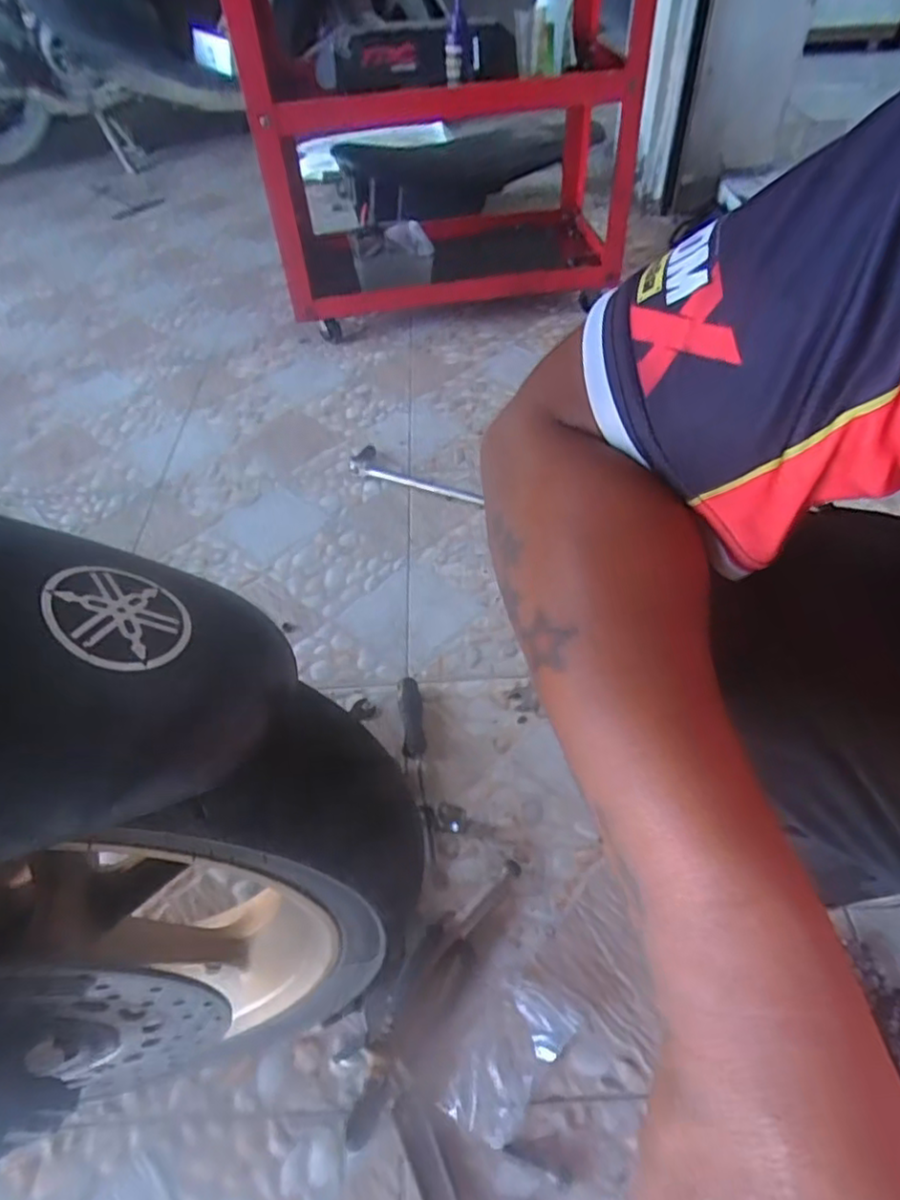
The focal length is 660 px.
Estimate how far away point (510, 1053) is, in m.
0.527
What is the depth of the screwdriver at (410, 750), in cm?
74.2
